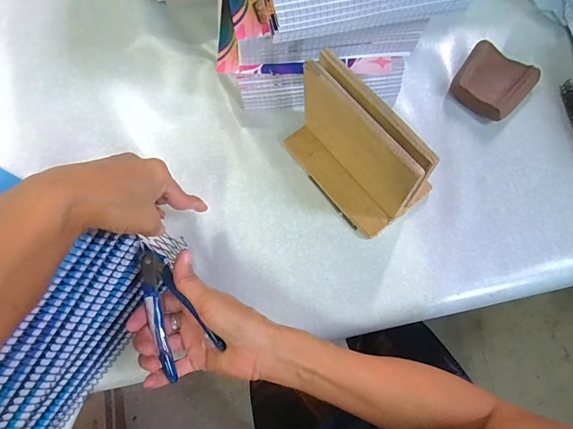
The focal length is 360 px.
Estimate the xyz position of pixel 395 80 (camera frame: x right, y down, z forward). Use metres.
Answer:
(0.136, -0.164, 0.442)

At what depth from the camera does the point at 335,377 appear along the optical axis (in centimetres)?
30.7

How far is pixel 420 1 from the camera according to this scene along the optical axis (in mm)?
341

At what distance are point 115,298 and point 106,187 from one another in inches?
5.07

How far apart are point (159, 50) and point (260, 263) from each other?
321 mm

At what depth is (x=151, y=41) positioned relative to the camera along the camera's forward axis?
51.5 centimetres

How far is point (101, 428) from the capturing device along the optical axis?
924 mm

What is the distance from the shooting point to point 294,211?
0.417 metres

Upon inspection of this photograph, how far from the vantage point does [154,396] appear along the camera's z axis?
44.07 inches

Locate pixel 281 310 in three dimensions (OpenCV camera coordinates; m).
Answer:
(-0.004, 0.104, 0.374)

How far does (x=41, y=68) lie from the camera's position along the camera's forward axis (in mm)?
508

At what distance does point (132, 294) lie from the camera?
1.158 ft

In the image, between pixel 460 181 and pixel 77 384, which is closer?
pixel 77 384

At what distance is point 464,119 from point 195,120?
13.32 inches

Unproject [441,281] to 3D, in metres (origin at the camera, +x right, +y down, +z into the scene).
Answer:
(0.172, 0.075, 0.375)

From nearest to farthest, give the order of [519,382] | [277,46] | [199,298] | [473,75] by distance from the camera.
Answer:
[199,298]
[277,46]
[473,75]
[519,382]

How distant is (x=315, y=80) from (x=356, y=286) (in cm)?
21.5

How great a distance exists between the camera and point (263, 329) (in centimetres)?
30.8

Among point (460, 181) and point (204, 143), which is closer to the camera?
point (460, 181)

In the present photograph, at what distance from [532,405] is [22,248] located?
1.399 metres

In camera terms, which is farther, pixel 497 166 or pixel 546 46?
pixel 546 46

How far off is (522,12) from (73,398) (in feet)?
2.326

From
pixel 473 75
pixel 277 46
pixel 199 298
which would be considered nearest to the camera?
pixel 199 298
